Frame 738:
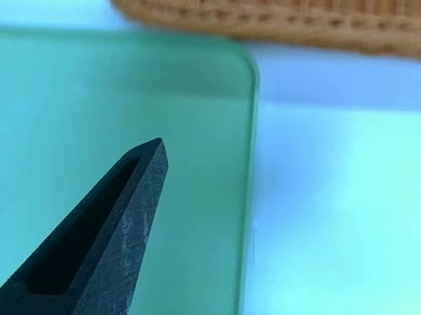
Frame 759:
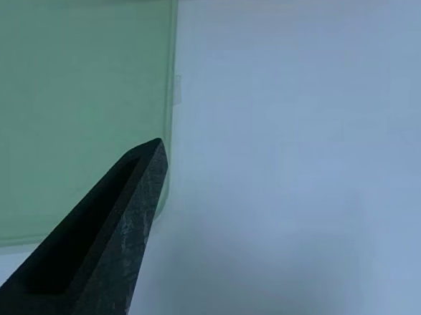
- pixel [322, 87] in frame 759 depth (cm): 35.8
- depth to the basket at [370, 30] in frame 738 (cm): 24.7
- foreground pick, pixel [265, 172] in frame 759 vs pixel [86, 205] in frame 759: pixel [86, 205] in frame 759
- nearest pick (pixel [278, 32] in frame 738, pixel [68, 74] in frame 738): pixel [278, 32] in frame 738
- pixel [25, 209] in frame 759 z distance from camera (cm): 36.4
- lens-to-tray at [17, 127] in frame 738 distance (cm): 35.2
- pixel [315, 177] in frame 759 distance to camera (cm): 32.6
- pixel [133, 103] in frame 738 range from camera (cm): 34.3
